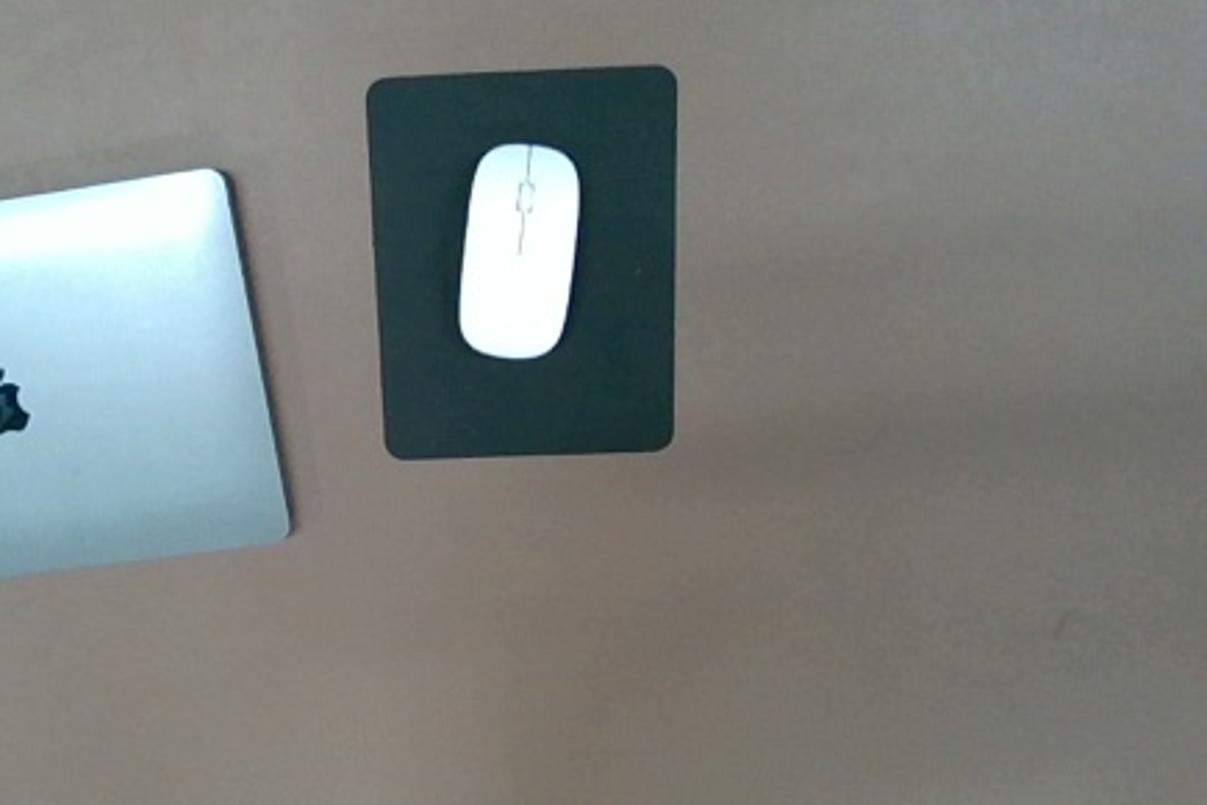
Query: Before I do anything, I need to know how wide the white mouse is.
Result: ~0.057 metres
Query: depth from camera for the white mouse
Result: ~0.565 metres
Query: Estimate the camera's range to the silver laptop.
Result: ~0.607 metres
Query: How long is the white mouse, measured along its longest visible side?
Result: ~0.110 metres
